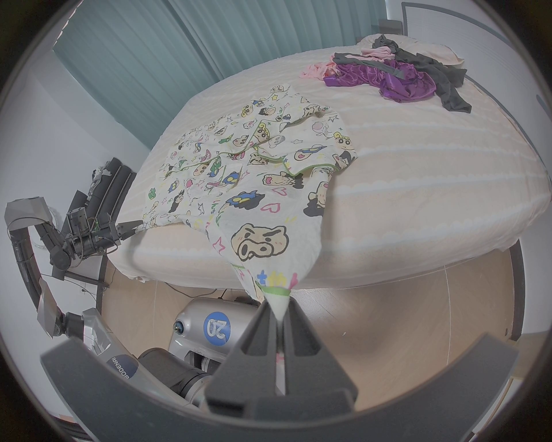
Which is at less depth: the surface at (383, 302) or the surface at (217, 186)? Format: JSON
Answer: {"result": "surface at (217, 186)"}
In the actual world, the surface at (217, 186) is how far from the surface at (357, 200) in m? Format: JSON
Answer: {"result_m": 0.235}
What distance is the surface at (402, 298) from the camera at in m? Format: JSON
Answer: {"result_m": 0.407}
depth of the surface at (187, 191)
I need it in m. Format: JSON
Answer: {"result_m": 0.306}
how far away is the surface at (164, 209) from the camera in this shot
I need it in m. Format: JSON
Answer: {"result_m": 0.328}
